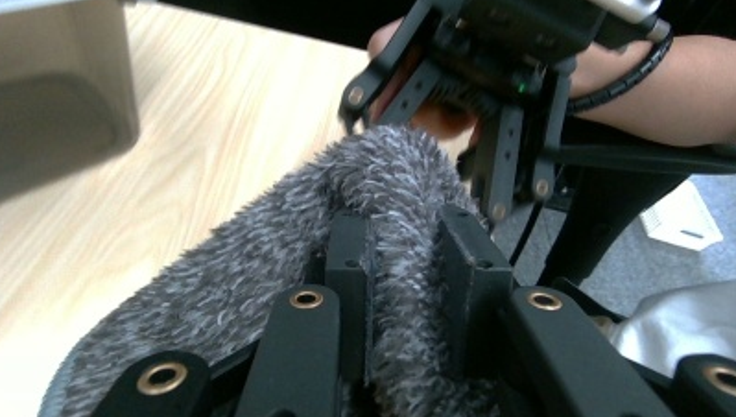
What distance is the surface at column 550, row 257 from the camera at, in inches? Roughly 20.8 in
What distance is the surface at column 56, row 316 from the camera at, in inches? Roughly 8.3 in
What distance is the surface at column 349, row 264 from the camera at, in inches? Roughly 3.0 in
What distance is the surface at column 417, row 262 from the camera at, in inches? Roughly 3.4 in
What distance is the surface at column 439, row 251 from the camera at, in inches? Roughly 3.5 in
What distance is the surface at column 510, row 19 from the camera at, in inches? Roughly 5.6 in
